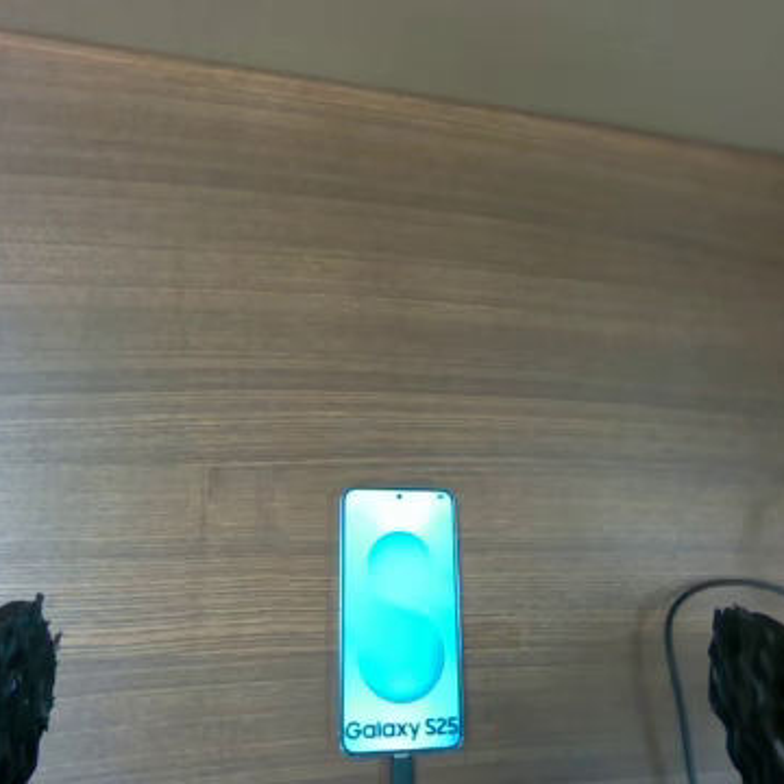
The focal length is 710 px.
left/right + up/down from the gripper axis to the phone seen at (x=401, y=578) Right by 0.4 cm, down by 20.6 cm.
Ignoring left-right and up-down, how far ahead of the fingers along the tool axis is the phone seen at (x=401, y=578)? 25.2 cm.
